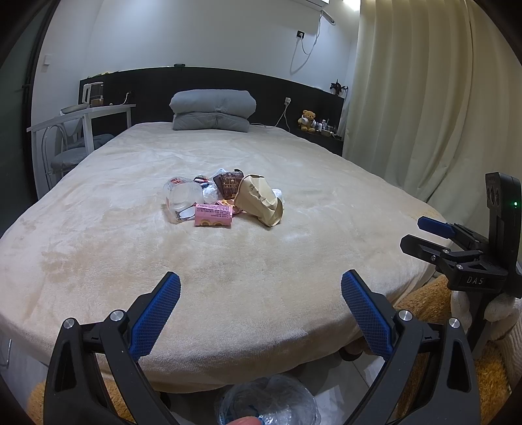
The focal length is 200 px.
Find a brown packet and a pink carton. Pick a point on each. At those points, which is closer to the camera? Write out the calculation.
Brown packet: at (229, 183), depth ≈ 38.9 cm
Pink carton: at (214, 215), depth ≈ 32.7 cm
Depths: 32.7 < 38.9
Answer: pink carton
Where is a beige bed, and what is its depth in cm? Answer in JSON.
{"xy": [261, 262], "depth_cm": 29.5}
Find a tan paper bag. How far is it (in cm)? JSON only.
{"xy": [260, 203], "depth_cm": 34.0}
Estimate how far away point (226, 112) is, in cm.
140.5
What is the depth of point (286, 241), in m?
0.334
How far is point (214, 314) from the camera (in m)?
0.219
